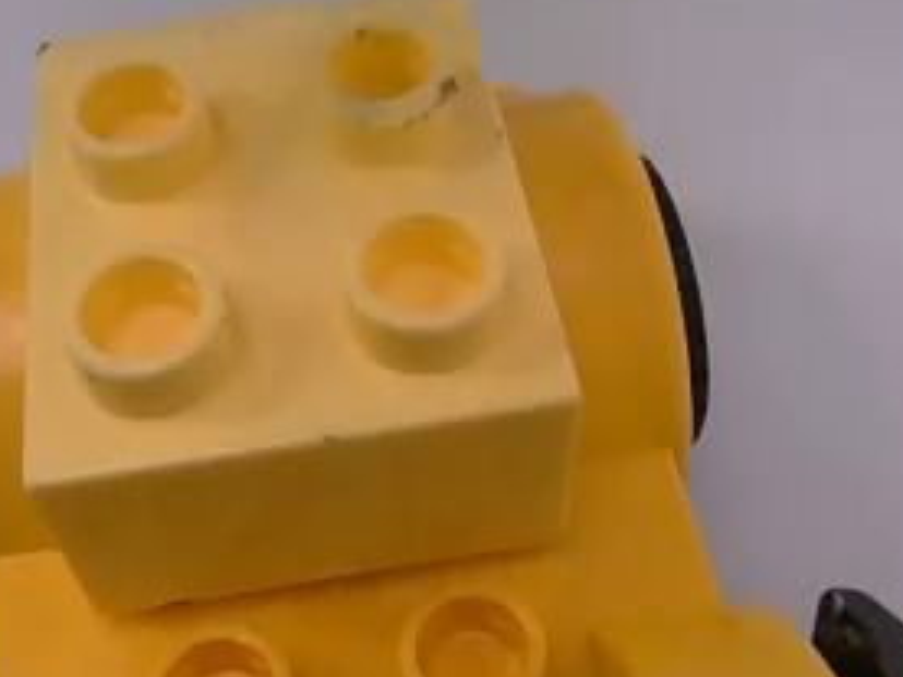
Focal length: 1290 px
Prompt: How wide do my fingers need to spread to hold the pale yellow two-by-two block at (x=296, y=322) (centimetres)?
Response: 3.3 cm

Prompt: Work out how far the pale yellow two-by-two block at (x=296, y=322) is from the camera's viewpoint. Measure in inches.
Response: 3.1 in

